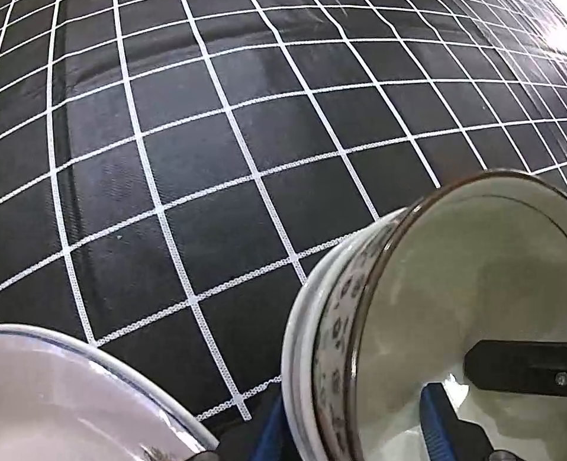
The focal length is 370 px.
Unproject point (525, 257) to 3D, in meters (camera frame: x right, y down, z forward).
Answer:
(0.084, 0.007, 0.106)

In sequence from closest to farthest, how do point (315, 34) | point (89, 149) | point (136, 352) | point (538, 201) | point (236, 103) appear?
point (538, 201)
point (136, 352)
point (89, 149)
point (236, 103)
point (315, 34)

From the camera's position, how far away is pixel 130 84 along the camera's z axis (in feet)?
0.632

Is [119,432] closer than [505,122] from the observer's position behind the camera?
Yes

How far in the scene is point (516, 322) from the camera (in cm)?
11.5

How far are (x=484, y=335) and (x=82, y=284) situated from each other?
174mm

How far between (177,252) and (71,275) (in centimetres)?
5.3

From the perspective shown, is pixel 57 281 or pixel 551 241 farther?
pixel 57 281

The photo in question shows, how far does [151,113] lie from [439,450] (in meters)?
0.202

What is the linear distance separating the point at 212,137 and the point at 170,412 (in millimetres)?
137

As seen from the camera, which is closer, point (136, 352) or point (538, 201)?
point (538, 201)

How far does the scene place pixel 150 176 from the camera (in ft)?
0.567

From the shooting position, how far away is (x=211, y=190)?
0.176 metres

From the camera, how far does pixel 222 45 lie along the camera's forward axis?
216 millimetres

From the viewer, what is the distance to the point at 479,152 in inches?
8.93

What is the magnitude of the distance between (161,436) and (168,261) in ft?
0.261

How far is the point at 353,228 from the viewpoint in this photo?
18.2 cm

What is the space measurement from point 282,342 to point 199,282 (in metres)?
0.046

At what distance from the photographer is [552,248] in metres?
0.101

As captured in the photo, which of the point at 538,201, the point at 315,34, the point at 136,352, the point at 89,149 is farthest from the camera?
the point at 315,34

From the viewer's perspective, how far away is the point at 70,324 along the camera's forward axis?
140mm

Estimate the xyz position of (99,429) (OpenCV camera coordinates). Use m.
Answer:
(-0.071, 0.066, 0.105)

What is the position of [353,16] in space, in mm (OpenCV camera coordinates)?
(47, -179, 257)
